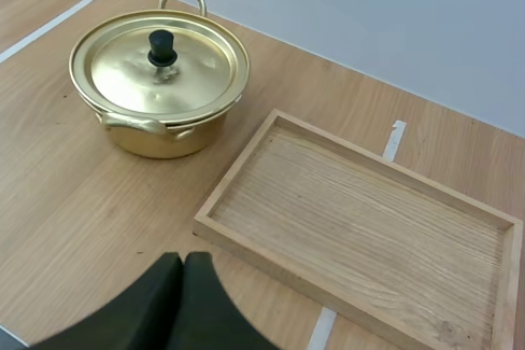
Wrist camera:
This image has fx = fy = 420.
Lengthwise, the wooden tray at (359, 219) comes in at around 260mm.
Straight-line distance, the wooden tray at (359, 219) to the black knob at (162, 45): 240mm.
